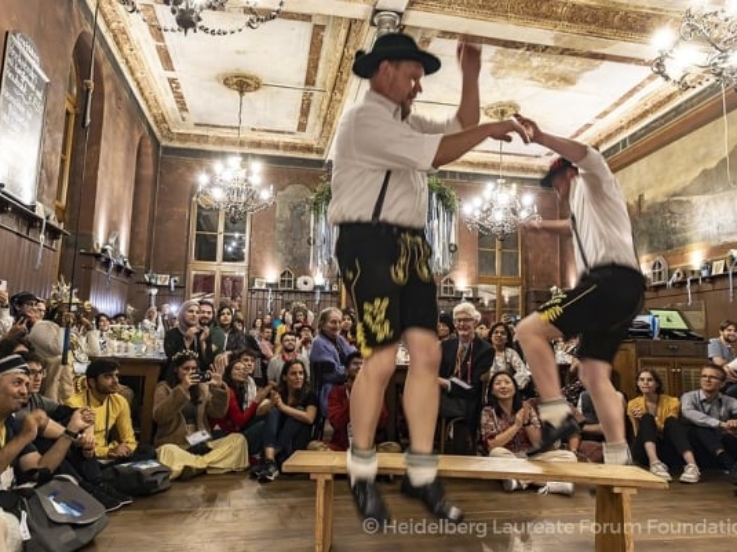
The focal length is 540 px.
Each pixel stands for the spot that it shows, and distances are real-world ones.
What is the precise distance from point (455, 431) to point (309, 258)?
25.6ft

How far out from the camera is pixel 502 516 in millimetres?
3025

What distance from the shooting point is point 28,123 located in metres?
5.32

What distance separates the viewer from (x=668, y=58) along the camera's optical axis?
5134 millimetres

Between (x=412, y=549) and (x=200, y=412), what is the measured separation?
2451mm

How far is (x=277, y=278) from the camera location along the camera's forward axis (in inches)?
459

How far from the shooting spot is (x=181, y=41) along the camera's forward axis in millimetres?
8013

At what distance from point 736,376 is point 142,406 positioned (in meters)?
5.08

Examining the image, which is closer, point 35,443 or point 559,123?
point 35,443

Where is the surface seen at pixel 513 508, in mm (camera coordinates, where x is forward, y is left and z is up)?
(3182, -848, -1366)

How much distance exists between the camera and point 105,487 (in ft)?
10.2

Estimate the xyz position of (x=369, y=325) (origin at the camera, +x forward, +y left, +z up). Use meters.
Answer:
(1.79, 0.00, -0.16)

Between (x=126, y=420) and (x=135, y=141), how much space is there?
7554 mm

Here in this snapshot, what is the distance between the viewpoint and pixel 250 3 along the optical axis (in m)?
4.30

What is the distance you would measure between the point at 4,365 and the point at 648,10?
756 cm

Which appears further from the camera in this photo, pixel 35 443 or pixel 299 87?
pixel 299 87

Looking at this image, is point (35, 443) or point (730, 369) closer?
point (35, 443)

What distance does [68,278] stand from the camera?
7326 mm

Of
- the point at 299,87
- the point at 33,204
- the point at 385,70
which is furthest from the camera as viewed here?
the point at 299,87

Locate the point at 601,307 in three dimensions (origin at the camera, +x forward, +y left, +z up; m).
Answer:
(2.16, -0.93, -0.13)

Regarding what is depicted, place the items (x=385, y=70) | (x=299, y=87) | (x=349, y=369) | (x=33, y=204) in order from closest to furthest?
(x=385, y=70), (x=349, y=369), (x=33, y=204), (x=299, y=87)

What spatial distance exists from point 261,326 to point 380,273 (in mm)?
7719

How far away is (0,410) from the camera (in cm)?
247
